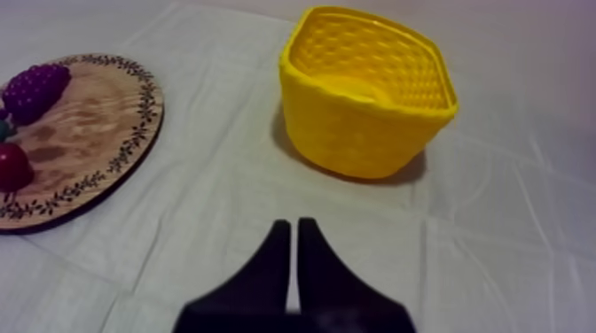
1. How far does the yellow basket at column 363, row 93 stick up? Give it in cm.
approx. 10.7 cm
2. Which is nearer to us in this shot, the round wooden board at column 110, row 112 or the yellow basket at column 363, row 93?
the round wooden board
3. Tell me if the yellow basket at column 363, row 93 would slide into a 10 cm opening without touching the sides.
no
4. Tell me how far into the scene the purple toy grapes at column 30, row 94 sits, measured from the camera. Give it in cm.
approx. 30.8 cm
